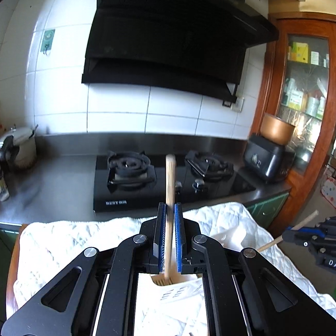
The camera is separated from the spot at pixel <207, 128> by 102 centimetres.
The picture puts the spot at pixel <284, 81> at a depth of 82 centimetres.
The spot at pixel <292, 196> appears at a camera distance of 83 centimetres.
In the real scene, the spot at pixel <207, 128> and the spot at pixel <275, 120> are separated by 45 centimetres, point to point.
The depth of the spot at pixel <302, 153> is 81 centimetres.
